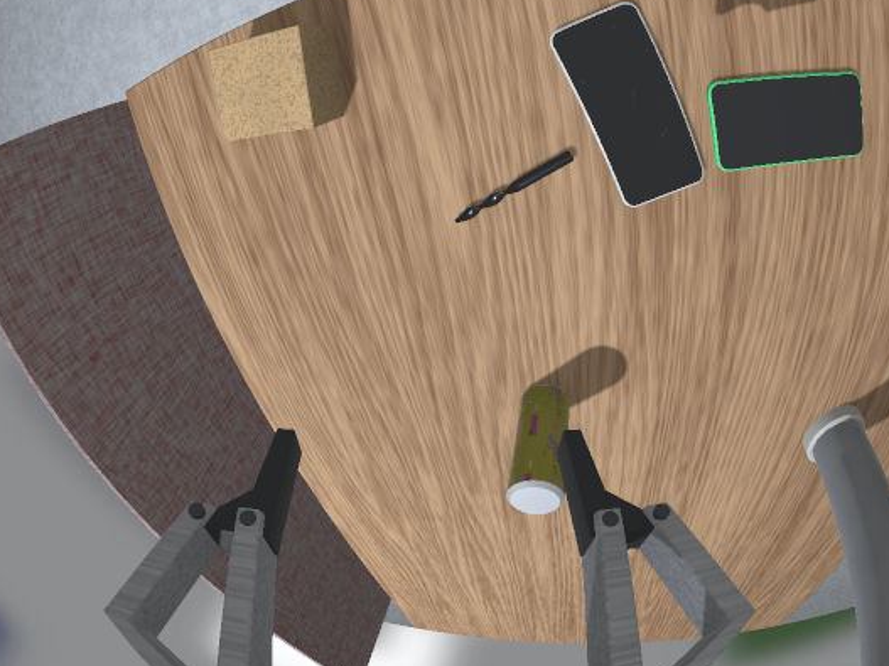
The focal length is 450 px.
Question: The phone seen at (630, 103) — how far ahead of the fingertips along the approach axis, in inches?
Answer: 9.6 inches

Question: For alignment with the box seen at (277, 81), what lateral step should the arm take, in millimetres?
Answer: 117 millimetres left

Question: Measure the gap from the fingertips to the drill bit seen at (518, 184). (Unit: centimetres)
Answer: 27.1 centimetres

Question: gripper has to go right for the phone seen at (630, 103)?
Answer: yes

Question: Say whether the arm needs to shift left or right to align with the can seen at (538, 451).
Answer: right

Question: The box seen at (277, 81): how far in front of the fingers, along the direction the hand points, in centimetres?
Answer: 26.3 centimetres

